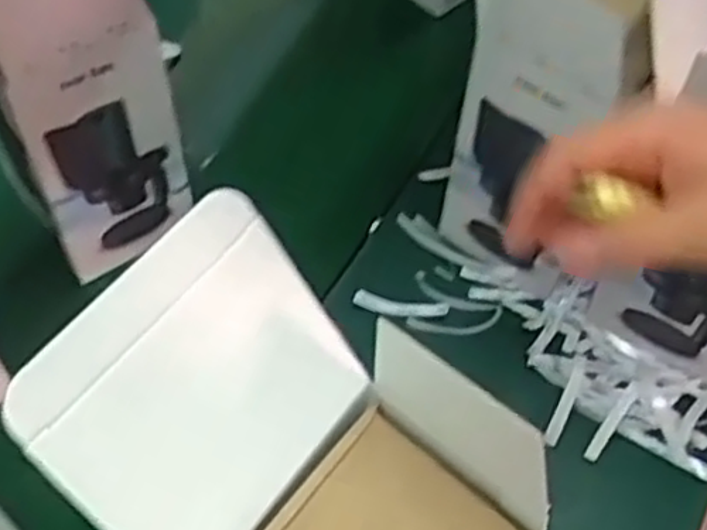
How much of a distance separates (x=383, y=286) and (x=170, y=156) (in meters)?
0.208

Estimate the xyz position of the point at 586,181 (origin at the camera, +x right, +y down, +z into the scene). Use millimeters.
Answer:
(95, -33, 374)

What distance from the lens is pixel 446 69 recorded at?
1.108 m

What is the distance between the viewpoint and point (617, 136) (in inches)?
14.65

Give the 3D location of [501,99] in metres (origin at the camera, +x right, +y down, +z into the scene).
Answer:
(0.106, -0.117, 0.660)

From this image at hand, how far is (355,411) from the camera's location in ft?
1.513

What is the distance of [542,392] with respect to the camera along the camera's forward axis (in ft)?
2.425

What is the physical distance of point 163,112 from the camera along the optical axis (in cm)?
72.7

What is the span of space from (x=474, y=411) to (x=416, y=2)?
2.297ft

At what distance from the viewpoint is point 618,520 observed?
687mm

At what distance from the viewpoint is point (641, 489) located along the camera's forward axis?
69.7cm

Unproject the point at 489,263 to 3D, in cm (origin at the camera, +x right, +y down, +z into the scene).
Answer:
(11.7, 0.0, 78.5)

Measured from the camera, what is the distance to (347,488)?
0.450 m

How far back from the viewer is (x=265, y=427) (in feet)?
1.457

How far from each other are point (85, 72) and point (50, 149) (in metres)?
0.067
